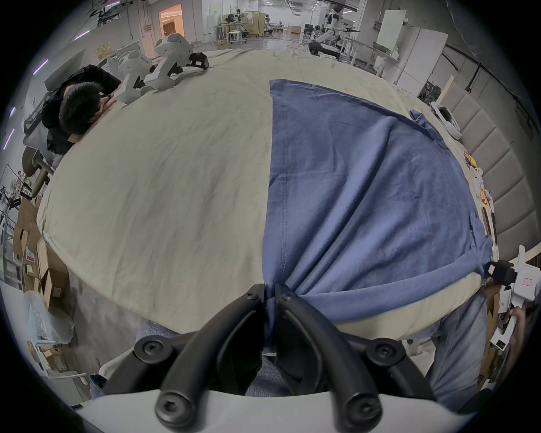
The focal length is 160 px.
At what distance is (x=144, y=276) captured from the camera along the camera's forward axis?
12.7 cm

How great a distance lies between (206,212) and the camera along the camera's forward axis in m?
0.156

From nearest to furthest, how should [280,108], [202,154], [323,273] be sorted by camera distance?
[323,273] → [202,154] → [280,108]

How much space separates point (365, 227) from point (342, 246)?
4.1cm

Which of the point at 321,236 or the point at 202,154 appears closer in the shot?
the point at 321,236

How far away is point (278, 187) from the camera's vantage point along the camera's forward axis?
176 millimetres

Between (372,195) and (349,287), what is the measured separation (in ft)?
0.391

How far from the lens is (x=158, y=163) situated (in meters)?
0.179

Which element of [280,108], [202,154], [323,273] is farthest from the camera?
[280,108]

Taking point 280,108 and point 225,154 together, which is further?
point 280,108

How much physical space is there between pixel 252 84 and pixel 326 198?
349mm

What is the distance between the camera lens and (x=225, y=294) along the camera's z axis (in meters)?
0.133

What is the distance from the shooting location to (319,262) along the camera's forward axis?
14.9 cm

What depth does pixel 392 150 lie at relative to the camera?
212mm

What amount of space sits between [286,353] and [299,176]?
0.170 metres

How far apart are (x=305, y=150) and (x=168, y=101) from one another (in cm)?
34.5

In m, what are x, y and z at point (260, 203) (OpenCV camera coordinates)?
(-0.010, -0.015, 0.167)

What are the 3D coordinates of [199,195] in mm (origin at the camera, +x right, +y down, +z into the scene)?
(-77, -24, 163)

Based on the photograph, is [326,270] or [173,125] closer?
[326,270]

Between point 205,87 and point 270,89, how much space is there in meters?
0.175

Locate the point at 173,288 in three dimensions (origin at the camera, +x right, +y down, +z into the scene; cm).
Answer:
(-9.5, 7.0, 12.9)

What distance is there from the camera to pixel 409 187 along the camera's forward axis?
191 millimetres

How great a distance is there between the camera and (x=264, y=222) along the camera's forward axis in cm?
15.9
